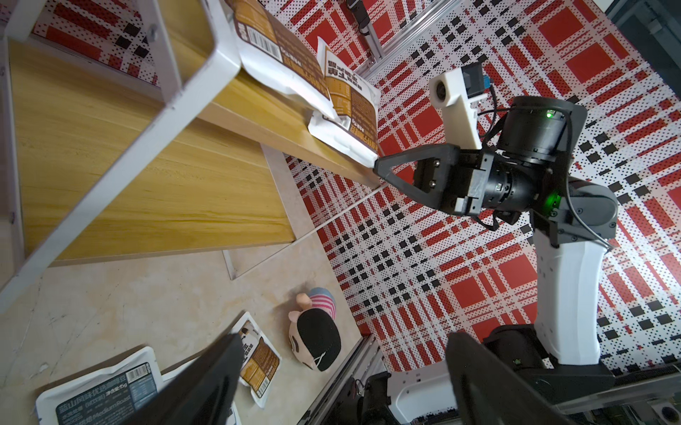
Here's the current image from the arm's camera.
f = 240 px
- range to the small plush doll from gripper tips (cm): 42.0
- vertical aim offset for the white pouch at (351, 135), gripper frame (cm): 4.6 up
- the white pouch at (351, 135) sideways correction (cm): 0.7 to the right
- the white pouch at (351, 135) forward offset from the fingertips along the gripper's axis (cm): 16.7
